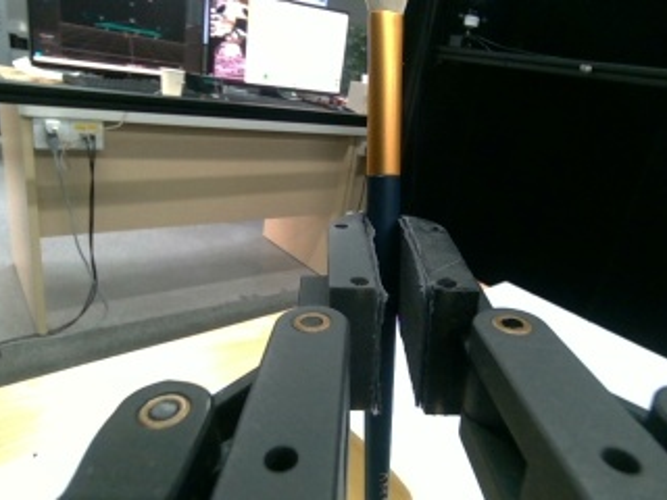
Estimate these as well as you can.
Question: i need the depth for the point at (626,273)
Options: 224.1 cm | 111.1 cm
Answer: 111.1 cm

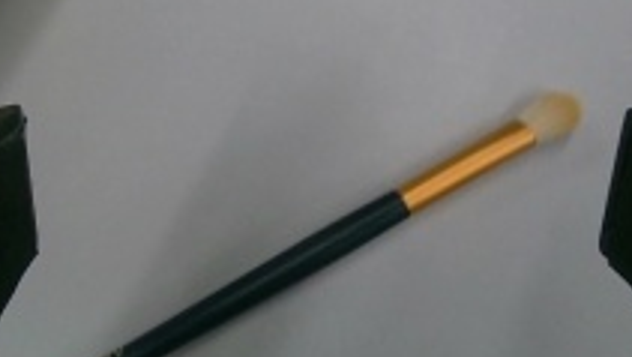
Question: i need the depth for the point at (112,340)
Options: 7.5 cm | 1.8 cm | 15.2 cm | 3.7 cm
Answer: 15.2 cm

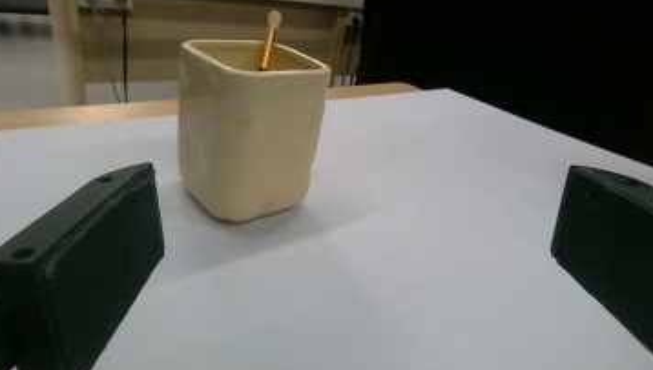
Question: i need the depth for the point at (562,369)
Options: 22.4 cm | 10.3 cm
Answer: 22.4 cm

